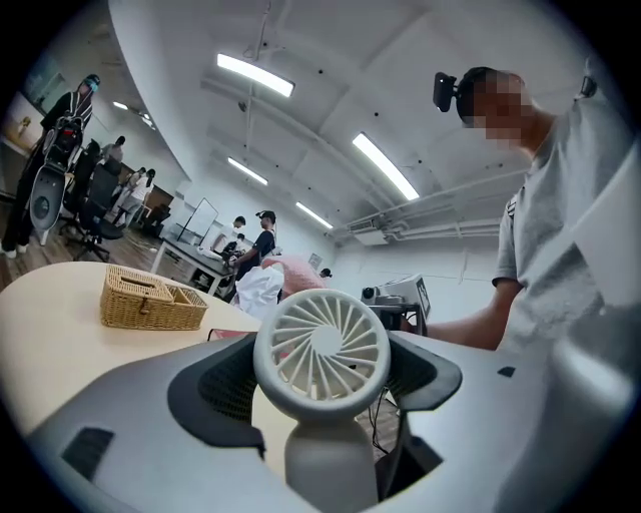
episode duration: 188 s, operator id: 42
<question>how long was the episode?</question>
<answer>188 s</answer>
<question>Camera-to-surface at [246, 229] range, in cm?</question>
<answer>445cm</answer>
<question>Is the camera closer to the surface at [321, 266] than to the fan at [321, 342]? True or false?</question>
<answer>false</answer>
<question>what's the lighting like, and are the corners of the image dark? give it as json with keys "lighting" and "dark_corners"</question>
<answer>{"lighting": "bright indoor ceiling lights", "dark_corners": true}</answer>
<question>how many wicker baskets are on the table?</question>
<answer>just one</answer>
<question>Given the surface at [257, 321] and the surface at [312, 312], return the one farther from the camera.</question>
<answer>the surface at [257, 321]</answer>
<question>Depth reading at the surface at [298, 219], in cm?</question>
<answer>520cm</answer>
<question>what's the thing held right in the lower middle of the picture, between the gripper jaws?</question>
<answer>a small handheld fan</answer>
